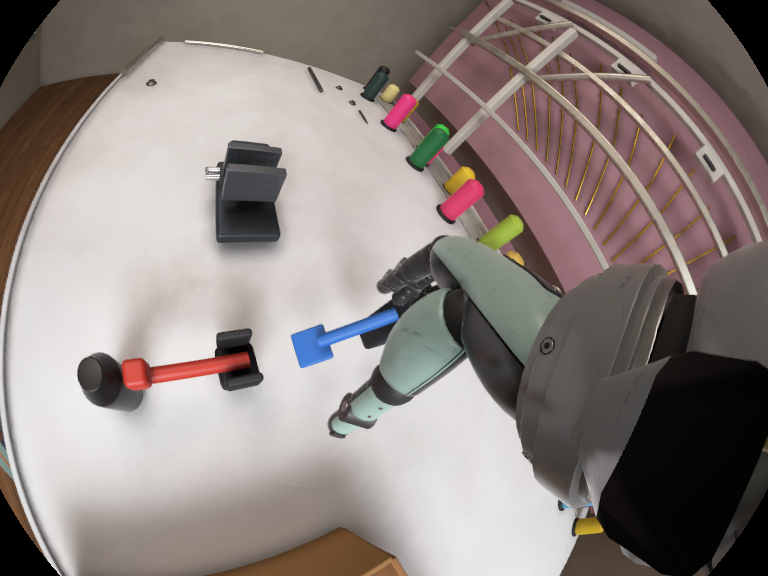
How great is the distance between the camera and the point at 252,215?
48.5 cm

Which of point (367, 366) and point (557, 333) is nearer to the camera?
point (557, 333)

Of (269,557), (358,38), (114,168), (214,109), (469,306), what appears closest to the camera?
(469,306)

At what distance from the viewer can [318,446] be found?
15.41 inches

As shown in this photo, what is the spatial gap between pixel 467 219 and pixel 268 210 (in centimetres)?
95.3

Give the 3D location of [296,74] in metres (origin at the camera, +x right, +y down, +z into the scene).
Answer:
(-0.496, -1.209, 1.073)

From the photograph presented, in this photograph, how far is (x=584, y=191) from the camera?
126.7cm

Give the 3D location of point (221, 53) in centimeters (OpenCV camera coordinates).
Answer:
(-88.9, -128.3, 81.0)

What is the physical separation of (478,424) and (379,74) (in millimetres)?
1837

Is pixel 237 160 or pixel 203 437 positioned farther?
pixel 237 160

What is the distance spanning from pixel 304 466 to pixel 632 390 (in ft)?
1.578

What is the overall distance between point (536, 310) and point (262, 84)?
1348mm

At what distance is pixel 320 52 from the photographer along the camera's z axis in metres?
2.149

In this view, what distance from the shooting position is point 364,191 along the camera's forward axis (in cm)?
82.8

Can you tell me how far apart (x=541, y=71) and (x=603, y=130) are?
694mm

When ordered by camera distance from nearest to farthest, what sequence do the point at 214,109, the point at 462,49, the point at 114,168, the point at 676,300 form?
the point at 676,300 → the point at 114,168 → the point at 214,109 → the point at 462,49

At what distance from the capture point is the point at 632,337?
3.0 cm

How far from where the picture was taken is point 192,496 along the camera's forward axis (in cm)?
22.8

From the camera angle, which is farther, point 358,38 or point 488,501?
point 358,38

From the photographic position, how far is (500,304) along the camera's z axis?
2.72 inches

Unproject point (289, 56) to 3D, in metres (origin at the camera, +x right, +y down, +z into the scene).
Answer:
(-1.101, -2.697, 2.052)

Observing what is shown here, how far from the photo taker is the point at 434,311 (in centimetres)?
8.9

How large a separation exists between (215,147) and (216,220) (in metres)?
0.319
